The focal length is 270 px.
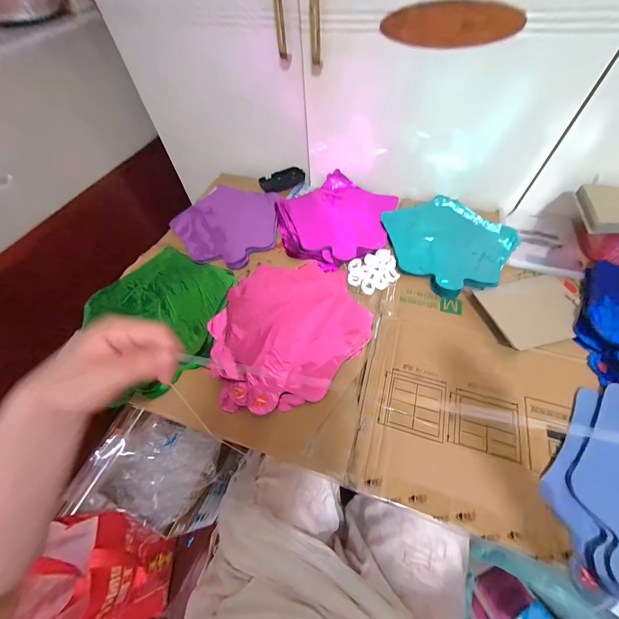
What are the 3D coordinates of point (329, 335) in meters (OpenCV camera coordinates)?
(0.031, 0.041, 0.424)

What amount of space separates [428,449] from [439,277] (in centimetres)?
27.2

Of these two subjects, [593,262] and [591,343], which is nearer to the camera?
[591,343]

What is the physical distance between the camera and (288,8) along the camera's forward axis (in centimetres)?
46.2

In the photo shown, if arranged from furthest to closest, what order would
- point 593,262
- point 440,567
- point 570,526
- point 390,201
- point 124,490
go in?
1. point 124,490
2. point 390,201
3. point 593,262
4. point 440,567
5. point 570,526

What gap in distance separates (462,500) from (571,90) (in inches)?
24.83

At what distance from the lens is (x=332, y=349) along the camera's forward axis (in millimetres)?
413

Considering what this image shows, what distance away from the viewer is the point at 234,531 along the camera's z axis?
0.429 metres

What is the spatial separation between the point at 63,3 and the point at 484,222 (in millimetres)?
1236

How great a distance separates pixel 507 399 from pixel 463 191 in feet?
1.494

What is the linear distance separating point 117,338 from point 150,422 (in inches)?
29.70

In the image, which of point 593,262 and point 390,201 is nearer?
point 593,262

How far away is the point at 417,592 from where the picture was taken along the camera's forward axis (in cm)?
36.3

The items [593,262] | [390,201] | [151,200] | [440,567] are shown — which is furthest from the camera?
[151,200]

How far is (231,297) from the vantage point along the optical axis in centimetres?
47.8

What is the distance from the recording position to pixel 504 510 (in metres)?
0.307

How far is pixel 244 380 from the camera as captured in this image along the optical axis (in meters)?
0.389

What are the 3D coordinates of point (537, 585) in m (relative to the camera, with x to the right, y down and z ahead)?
(0.394, 0.478, 0.474)

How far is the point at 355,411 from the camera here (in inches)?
14.70

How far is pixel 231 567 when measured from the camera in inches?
16.03

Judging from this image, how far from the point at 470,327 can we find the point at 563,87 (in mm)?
420

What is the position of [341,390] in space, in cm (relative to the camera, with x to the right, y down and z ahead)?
(4.5, 11.5, 38.7)

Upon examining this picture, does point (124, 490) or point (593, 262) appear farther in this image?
point (124, 490)
